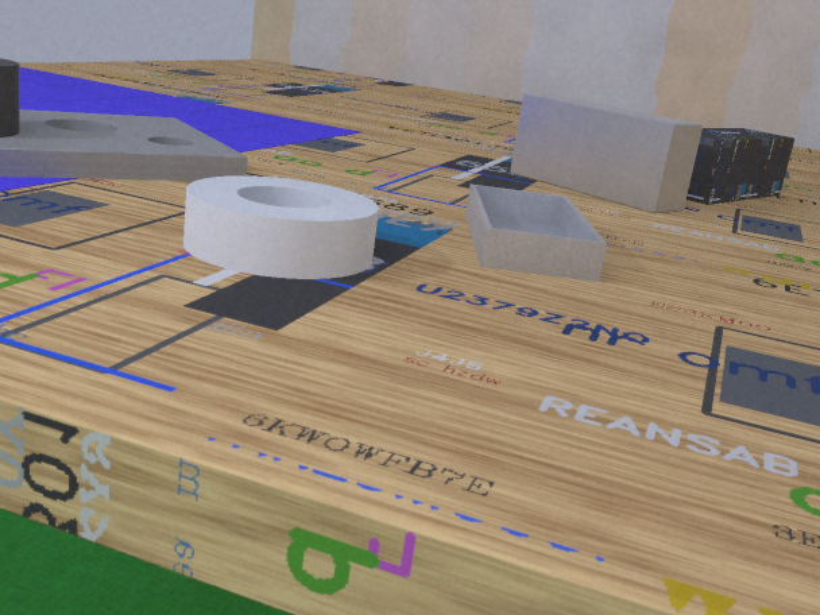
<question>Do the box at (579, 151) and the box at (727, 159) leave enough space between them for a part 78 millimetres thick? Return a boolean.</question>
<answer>false</answer>
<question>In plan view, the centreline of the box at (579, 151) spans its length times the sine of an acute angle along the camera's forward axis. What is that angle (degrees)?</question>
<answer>46°</answer>
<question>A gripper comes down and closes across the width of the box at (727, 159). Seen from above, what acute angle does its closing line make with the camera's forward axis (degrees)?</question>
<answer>47°</answer>
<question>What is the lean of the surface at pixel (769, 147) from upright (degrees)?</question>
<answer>0°</answer>
